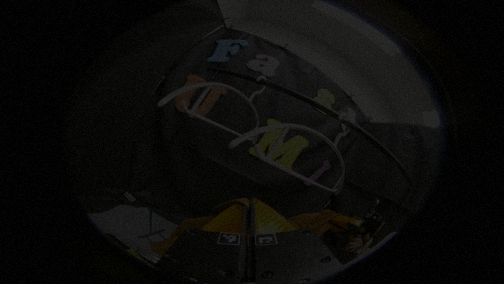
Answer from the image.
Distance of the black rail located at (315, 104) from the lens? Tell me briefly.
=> That's 22.5 cm.
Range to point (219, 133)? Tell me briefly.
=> Roughly 66.1 cm.
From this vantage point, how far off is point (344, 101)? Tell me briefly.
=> Around 73.8 cm.
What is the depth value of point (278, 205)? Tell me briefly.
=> Maybe 78.2 cm.
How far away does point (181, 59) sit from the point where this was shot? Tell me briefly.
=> The depth is 53.9 cm.
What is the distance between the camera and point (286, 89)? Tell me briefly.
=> 24.3 cm, roughly.
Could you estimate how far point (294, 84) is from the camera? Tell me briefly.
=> Looks like 70.8 cm.
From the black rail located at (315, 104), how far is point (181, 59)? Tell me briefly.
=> They're about 84.8 cm apart.
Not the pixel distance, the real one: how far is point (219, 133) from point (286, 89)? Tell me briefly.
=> Somewhere around 48.9 cm.
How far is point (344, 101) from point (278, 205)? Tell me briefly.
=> The distance is about 103.5 cm.
